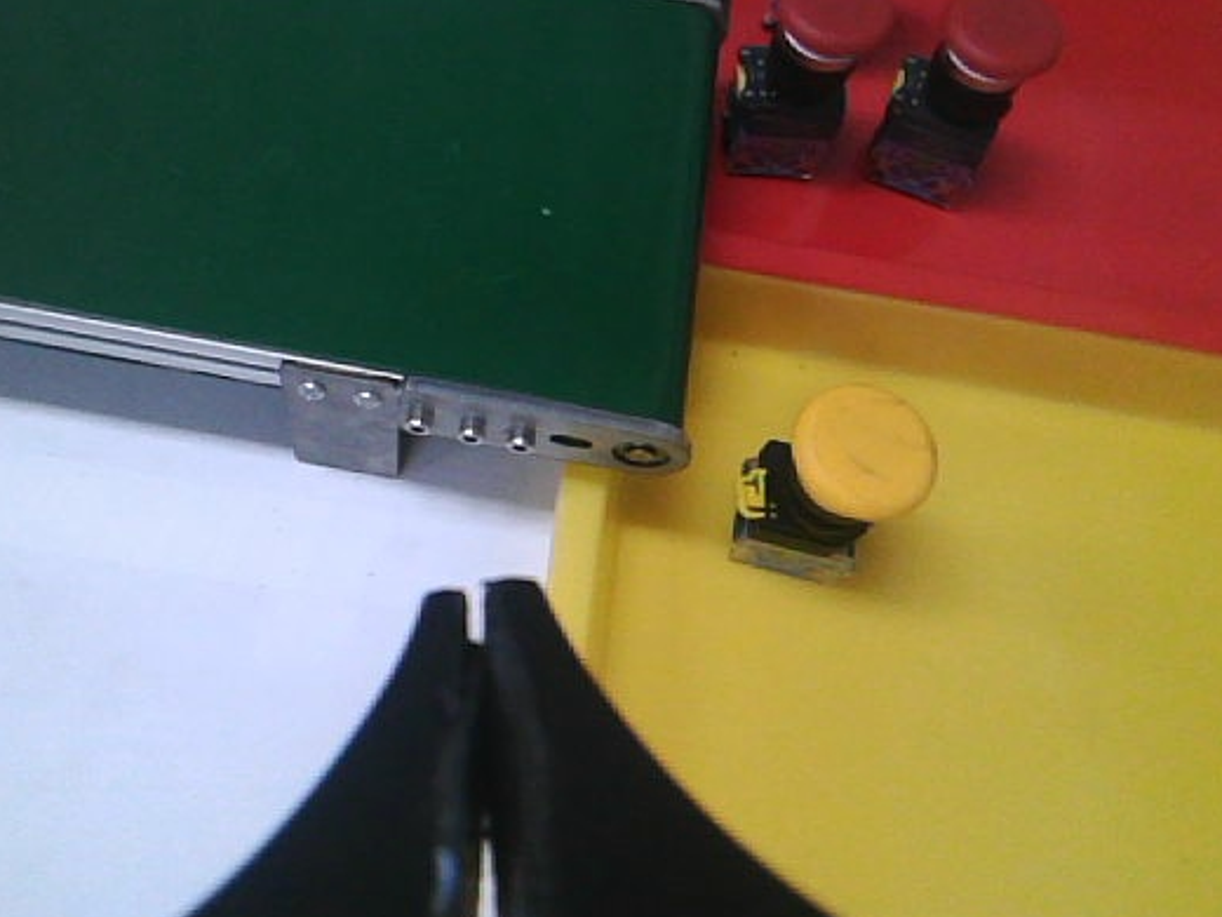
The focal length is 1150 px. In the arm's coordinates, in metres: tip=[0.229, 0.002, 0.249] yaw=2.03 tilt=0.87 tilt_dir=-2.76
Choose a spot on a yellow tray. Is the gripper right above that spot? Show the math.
Yellow tray: pixel (1044, 767)
Spot straight below the gripper: (429, 888)
Gap right in the picture ≈ 0.180 m
Gap up in the picture ≈ 0.032 m
Picture right, in the arm's axes = (cos(yaw), sin(yaw)) = (cos(2.03), sin(2.03)) = (-0.443, 0.896)
Picture up, in the arm's axes = (-sin(yaw), cos(yaw)) = (-0.896, -0.443)
Move = gap right × picture right + gap up × picture up = 0.180 × (-0.443, 0.896) + 0.032 × (-0.896, -0.443) = (-0.108, 0.147) m
New position = tip + move = (0.229, 0.002) + (-0.108, 0.147) = (0.121, 0.149) m
Length of the move = √((-0.108)² + 0.147²) = 0.182 m
Lined up (within 0.02 m)? 0.182 ≥ 0.02, so no
